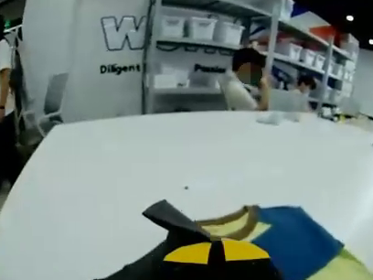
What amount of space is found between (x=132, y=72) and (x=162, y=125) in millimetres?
1815

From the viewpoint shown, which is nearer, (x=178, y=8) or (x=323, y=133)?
(x=323, y=133)

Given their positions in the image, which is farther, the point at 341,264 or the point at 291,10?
the point at 291,10

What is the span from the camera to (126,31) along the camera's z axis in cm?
208.1

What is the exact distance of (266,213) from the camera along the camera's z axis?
0.34m

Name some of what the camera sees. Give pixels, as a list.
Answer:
- grey sleeve (183, 230)

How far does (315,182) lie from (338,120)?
3.718 ft

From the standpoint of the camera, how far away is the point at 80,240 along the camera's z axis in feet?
0.89

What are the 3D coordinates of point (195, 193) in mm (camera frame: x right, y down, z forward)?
(18, 116, 413)

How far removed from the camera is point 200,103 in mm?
2615

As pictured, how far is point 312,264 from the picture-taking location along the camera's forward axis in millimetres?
219

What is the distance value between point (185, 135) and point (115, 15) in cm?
215.3

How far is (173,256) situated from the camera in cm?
8.7

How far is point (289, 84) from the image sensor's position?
311.0 centimetres

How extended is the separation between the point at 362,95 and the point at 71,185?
18.479ft

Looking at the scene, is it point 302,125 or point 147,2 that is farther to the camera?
point 147,2

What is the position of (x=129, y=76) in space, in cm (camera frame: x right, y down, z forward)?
(-74.6, -81.0, 232.7)

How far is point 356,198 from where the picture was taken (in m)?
0.37
